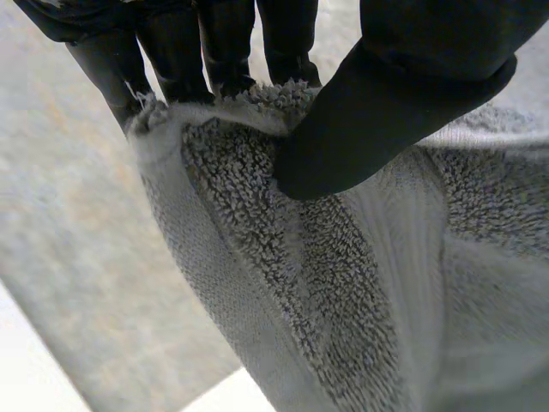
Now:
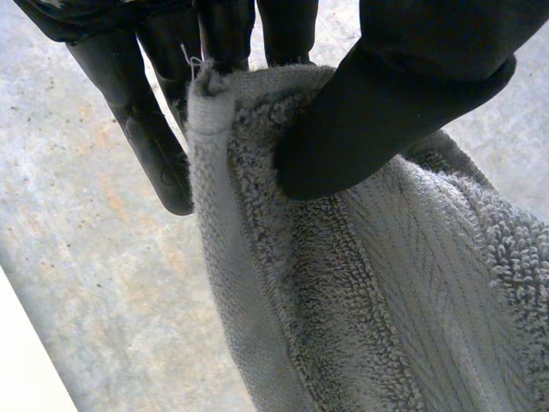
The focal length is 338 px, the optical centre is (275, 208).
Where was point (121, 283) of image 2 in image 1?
[67, 197]
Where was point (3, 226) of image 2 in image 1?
out of view
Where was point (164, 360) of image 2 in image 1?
[115, 274]
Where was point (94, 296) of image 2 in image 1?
[38, 210]
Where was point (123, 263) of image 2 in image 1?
[68, 176]
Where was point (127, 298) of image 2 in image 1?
[74, 212]
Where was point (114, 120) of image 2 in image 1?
hidden
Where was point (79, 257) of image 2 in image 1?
[18, 169]
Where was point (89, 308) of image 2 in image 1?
[33, 222]
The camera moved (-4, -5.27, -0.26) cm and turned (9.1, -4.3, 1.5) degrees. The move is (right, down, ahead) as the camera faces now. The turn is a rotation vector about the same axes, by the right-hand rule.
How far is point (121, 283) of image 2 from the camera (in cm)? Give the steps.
Match in image 1: (67, 197)
Lens distortion: small
Corrected for the turn = (67, 197) rotated by (-9.1, 4.3, -1.5) degrees = (99, 255)
Disparity in y = 255 - 283 = -28 px
Pixels from centre = 255 - 208 = 47 px
Depth = (focal length · move down - pixels from centre · move ahead) / disparity = (338 · (-5.27) - 47 · (-0.26)) / (-28) = (-1781.26 - (-12.22)) / (-28) = -1769.04 / (-28) = 63.2 cm
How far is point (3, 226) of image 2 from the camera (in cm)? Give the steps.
Match in image 1: out of view, so can't triangulate
Estimated depth ≈ 61.0 cm
